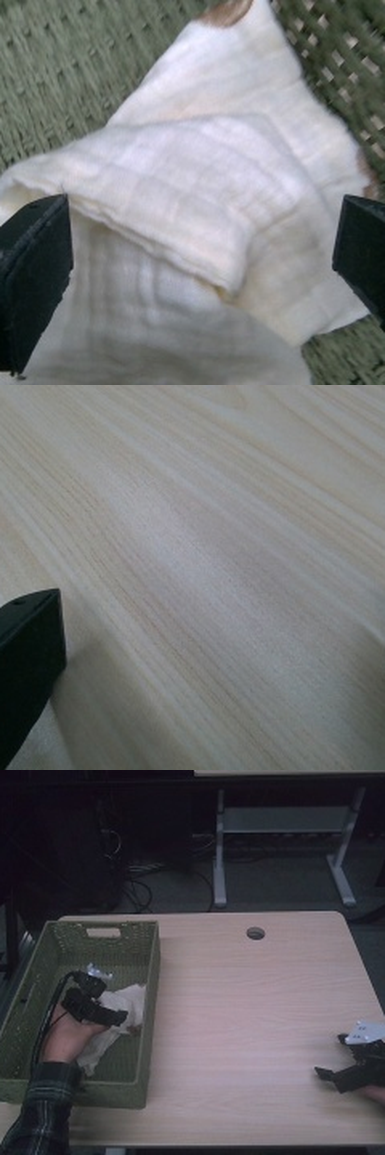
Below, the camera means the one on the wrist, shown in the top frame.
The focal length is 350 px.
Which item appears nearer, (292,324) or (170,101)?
(292,324)

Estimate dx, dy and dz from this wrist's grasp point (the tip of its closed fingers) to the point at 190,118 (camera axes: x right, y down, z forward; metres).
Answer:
(-0.004, -0.038, 0.029)

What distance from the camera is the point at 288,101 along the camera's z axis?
15.4 centimetres

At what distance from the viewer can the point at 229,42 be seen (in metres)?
0.150

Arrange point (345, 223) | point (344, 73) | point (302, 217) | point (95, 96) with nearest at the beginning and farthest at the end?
point (345, 223)
point (302, 217)
point (344, 73)
point (95, 96)

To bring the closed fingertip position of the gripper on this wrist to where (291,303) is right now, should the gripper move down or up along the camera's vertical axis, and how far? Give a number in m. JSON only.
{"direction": "down", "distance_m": 0.033}

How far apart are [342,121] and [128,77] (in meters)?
0.099

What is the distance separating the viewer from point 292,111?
152 mm

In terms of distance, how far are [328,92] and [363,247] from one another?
0.088 metres

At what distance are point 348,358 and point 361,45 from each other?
118 mm

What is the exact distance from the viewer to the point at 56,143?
158mm

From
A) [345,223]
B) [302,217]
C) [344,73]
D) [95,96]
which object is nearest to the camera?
[345,223]

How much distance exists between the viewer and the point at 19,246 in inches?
2.71

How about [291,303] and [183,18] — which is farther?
[183,18]

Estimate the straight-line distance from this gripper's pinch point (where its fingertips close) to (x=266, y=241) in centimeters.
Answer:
3.0

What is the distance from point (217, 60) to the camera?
15.1 centimetres

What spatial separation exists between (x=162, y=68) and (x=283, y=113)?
2.17 inches

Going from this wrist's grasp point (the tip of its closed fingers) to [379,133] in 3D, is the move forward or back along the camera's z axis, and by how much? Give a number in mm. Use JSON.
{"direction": "forward", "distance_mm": 27}

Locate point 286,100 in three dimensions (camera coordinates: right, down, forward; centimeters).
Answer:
(4.1, -4.0, 15.4)

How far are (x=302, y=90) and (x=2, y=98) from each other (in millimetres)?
140

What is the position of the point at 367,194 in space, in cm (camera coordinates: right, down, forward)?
(7.1, 0.1, 14.5)

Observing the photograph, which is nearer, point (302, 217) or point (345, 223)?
point (345, 223)

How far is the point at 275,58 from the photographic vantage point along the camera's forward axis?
15.4cm

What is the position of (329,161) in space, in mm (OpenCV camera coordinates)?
(55, -13, 144)

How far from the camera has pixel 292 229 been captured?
0.120 m

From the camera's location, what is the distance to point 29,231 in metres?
0.073
